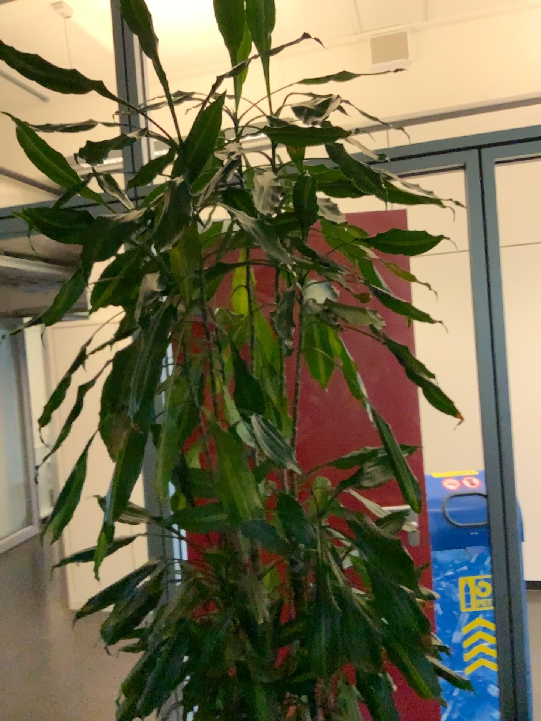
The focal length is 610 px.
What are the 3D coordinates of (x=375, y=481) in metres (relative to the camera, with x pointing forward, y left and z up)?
(1.22, -0.21, -0.26)

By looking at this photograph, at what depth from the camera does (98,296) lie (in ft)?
3.37

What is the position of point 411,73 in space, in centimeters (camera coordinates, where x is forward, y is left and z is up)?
(381, -89, 176)

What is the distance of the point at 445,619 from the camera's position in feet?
7.18

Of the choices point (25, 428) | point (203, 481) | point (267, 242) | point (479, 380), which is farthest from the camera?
point (25, 428)

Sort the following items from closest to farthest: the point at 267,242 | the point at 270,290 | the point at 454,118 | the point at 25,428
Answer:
the point at 267,242
the point at 270,290
the point at 25,428
the point at 454,118

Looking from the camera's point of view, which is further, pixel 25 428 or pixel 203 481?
pixel 25 428

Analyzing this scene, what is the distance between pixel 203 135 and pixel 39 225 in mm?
318

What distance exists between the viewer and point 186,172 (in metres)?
1.04

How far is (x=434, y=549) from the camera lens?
219 cm

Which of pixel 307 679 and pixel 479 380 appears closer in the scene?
pixel 307 679

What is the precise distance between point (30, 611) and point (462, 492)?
301 cm

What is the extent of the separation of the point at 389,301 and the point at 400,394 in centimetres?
112

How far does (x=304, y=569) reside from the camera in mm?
1233

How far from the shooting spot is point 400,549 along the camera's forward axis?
2.98ft

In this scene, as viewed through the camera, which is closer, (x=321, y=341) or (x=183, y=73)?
(x=321, y=341)

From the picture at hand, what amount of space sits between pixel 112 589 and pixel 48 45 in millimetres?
3496

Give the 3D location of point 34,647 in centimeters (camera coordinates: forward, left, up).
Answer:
(343, 133, -167)

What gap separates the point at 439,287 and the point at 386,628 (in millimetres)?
3207

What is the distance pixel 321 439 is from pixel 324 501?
813mm

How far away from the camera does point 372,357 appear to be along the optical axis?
217cm

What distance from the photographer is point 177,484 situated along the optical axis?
1377mm

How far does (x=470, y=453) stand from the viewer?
3787 mm
